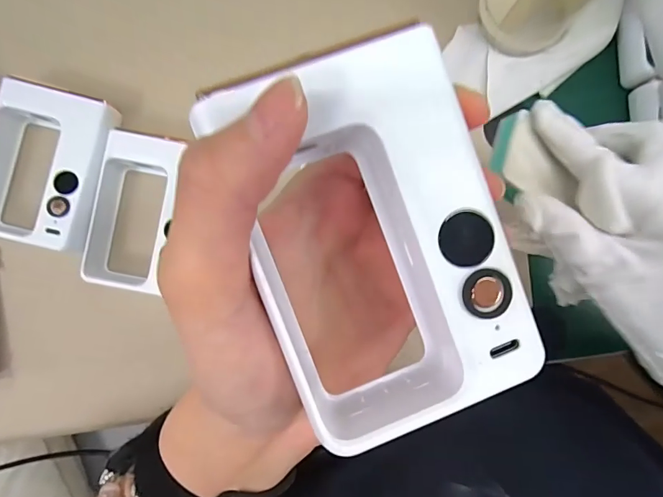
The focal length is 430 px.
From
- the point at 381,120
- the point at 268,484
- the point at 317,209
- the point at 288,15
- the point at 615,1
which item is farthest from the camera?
the point at 288,15

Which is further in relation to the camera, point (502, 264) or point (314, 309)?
point (314, 309)

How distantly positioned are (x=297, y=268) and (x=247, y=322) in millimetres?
31

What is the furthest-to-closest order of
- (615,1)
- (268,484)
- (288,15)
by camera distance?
(288,15)
(615,1)
(268,484)

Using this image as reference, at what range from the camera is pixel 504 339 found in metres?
0.109

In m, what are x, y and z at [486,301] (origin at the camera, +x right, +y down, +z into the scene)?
(0.039, 0.013, 0.107)

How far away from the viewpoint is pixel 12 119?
27.0 cm

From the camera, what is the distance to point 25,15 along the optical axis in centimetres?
31.1

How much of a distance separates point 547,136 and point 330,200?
0.124 meters

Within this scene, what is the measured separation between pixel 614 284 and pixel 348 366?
0.133 meters

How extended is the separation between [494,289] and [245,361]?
6.5 cm

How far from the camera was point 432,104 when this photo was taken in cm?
10.4

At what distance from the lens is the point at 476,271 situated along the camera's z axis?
0.107 m

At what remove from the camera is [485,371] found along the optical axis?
10.8 cm

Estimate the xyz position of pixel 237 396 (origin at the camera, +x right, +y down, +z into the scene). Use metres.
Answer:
(-0.025, 0.039, 0.112)

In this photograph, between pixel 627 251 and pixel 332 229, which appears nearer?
pixel 332 229

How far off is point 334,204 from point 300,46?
496mm

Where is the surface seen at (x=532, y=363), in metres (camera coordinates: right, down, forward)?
(0.053, 0.030, 0.111)

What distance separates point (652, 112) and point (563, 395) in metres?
0.196

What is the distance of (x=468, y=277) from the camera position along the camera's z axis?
107 mm

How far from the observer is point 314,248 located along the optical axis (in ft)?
0.441

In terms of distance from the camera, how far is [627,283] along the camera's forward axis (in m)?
0.189

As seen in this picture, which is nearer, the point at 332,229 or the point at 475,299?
the point at 475,299
